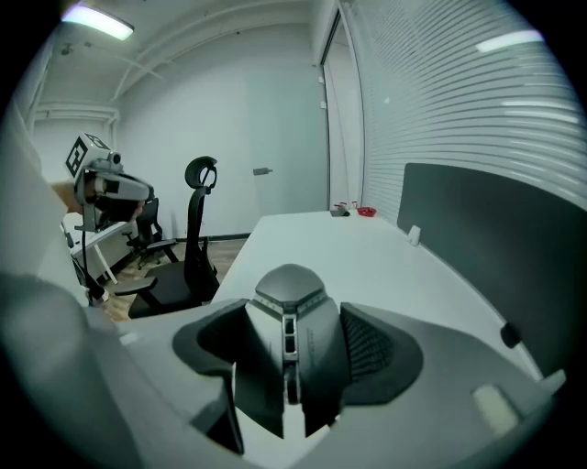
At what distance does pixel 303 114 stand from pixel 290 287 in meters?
1.880

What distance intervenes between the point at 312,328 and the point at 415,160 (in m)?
0.580

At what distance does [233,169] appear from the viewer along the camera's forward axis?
176.1cm

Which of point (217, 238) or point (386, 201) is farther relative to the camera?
point (217, 238)

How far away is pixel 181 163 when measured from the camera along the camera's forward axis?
167.4 cm

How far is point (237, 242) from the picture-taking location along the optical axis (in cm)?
220.8

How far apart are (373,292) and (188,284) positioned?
0.820 m

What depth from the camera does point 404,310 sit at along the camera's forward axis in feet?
0.641

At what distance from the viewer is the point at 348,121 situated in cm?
154.9

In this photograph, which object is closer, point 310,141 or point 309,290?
point 309,290

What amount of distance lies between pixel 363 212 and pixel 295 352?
2.298 ft

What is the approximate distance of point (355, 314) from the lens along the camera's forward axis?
82mm

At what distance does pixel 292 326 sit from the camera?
0.085 meters

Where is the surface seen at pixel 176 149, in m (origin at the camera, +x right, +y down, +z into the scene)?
(-1.837, -1.304, 1.567)

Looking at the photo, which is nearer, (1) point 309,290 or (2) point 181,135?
(1) point 309,290

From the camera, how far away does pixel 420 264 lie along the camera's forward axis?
29.2 centimetres

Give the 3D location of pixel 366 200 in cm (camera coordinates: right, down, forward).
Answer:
(43.1, -19.8, 76.1)
